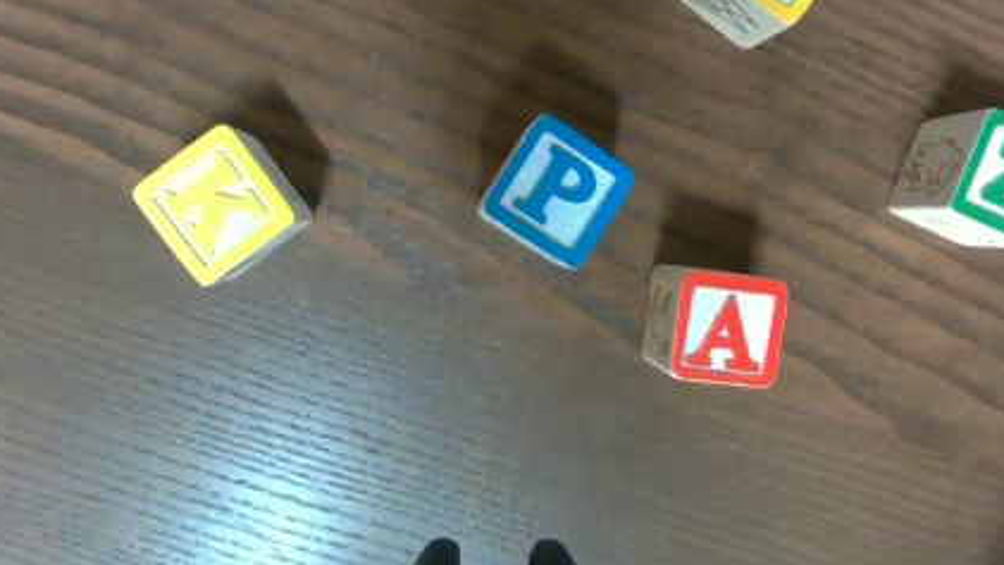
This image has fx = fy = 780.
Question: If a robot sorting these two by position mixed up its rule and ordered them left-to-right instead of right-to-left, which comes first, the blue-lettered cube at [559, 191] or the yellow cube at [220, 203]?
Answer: the yellow cube

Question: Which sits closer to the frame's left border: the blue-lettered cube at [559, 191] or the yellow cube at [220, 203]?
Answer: the yellow cube

